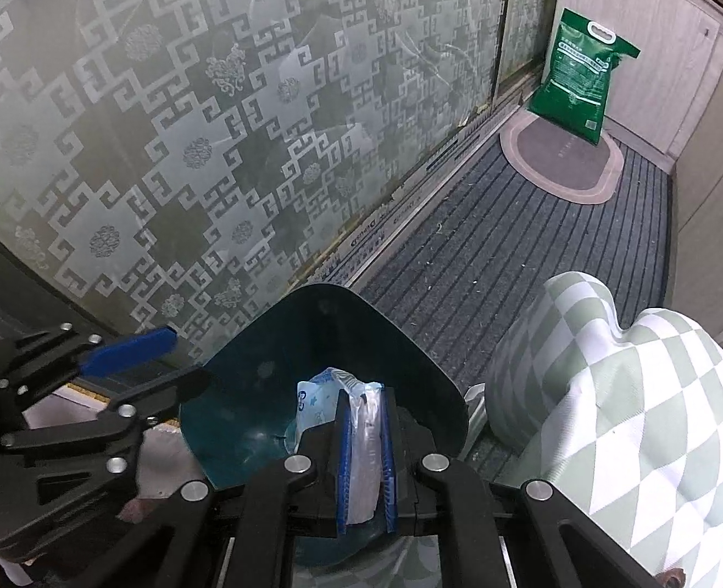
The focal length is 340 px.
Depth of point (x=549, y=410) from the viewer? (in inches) It's about 5.3 in away.
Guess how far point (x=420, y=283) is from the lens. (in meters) The camera is 0.653 m from point (x=420, y=283).
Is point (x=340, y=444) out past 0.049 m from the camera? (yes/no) yes
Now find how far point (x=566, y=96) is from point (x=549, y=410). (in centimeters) About 111.7 cm.
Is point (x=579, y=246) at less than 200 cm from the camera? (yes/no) yes
